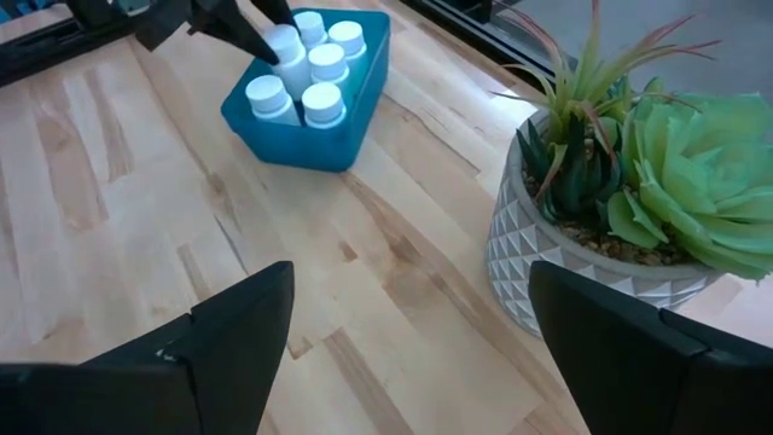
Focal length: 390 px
How do I get the bottle at (323, 102) to the location of the plant pot at (527, 241)? Answer in camera directions: left/right, up/down, forward/back. Answer in millimeters.
Right by 134 mm / down by 114 mm / back by 129 mm

From the viewpoint of the camera, is the spiky green plant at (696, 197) to the right or left of the plant pot at (527, 241)?
Right

Regarding the picture, is the spiky green plant down or up from the bottle?
Down

Is the bottle farther from or closer to the camera than the spiky green plant? State which.
Farther

Is the bottle too wide to fit between the fingers when they open to 60 mm?
No

